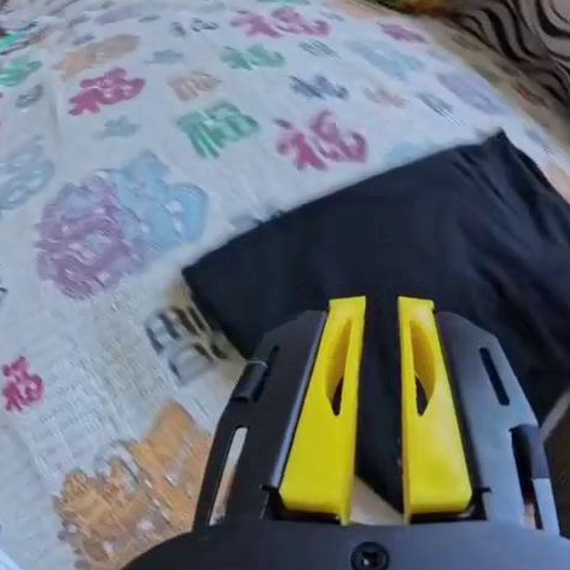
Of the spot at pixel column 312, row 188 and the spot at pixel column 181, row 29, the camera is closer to the spot at pixel column 312, row 188.
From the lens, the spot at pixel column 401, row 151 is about 18.9 in away.
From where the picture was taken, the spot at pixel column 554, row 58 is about 24.1 in away.
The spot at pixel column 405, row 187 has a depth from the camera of 16.7 in.
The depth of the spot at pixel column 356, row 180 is 17.4 in.
